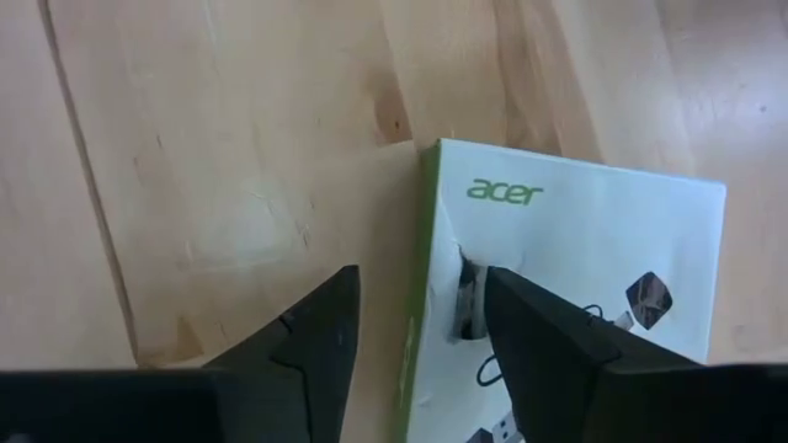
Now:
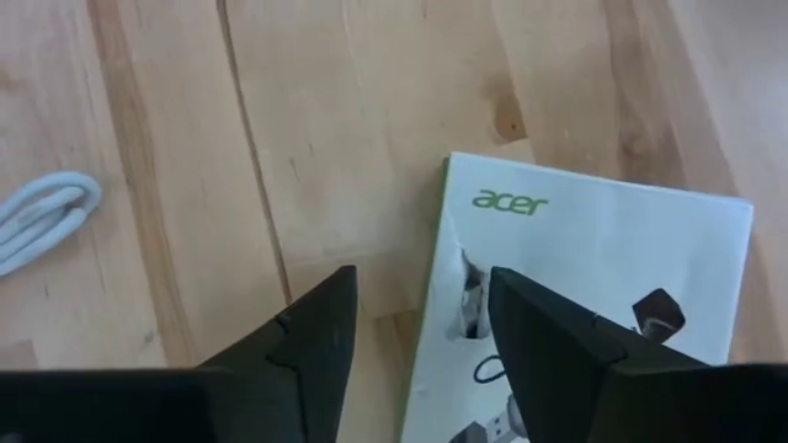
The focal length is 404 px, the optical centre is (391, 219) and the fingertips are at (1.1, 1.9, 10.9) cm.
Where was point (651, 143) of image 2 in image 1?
[536, 144]
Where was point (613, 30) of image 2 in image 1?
[501, 28]
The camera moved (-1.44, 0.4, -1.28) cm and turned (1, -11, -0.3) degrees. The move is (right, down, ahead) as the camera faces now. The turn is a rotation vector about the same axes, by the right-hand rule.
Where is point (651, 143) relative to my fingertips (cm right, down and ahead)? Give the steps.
Match in image 1: (536, 144)
Lens distortion: small, but there's too little parallax to triangulate reliably
Depth ≈ 12.4 cm
Right of the camera = (x − centre x) × depth / focal length = (651 − 391) × 12.4 / 404 = 8.0 cm
Down from the camera = (y − centre y) × depth / focal length = (143 − 219) × 12.4 / 404 = -2.3 cm
From the fingertips = (right, down, depth) − fingertips = (8.0, -2.3, 12.4) − (1.1, 1.9, 10.9) = (6.9, -4.2, 1.5) cm
Between the fingers? no
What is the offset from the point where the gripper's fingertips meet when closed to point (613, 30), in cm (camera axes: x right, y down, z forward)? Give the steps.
Match in image 1: (501, 28)
Lens distortion: small, but there's too little parallax to triangulate reliably
Depth ≈ 12.6 cm
Right of the camera ≈ 7.1 cm
Down from the camera ≈ -6.0 cm
From the fingertips = (right, down, depth) − fingertips = (7.1, -6.0, 12.6) − (1.1, 1.9, 10.9) = (6.0, -7.9, 1.7) cm
Between the fingers? no
